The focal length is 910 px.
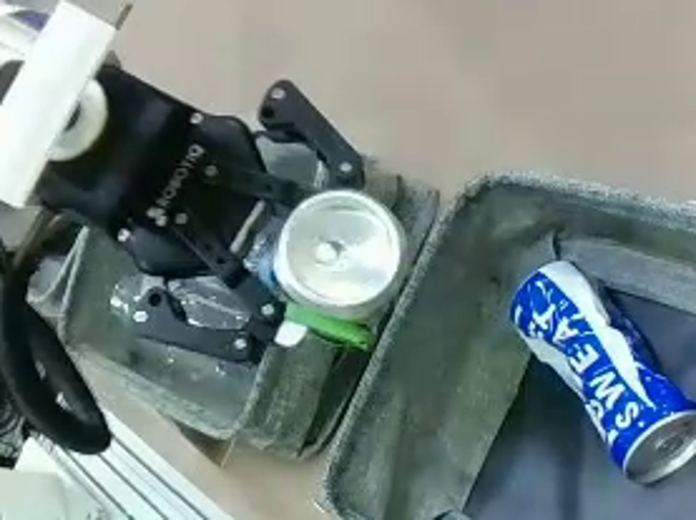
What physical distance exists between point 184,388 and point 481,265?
27.2cm

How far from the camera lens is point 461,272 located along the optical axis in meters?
0.54

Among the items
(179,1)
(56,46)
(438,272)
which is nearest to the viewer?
(56,46)

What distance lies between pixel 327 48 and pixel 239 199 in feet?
1.48

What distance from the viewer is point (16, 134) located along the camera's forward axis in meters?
0.33

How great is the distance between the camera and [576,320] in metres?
0.47

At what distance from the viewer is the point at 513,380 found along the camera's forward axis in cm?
54.3

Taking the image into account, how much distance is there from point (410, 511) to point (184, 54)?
673 millimetres

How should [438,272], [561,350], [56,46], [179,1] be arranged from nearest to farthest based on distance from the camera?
[56,46] < [561,350] < [438,272] < [179,1]

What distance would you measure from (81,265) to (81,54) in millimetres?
473

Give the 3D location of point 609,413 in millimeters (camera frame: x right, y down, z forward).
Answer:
(132, 76, 439)

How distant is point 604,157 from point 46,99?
373mm

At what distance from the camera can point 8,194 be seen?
0.34 metres

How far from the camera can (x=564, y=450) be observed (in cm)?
50.2

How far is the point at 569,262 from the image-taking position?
1.774 feet

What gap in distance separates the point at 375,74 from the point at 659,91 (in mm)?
278

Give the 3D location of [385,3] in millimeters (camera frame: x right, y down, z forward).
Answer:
(33, -234, 803)

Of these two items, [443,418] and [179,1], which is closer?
[443,418]

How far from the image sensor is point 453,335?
21.57 inches

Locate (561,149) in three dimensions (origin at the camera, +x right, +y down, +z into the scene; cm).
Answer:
(14.4, -7.6, 60.0)

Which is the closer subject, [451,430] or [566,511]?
[566,511]

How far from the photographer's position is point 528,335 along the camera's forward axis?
498 mm
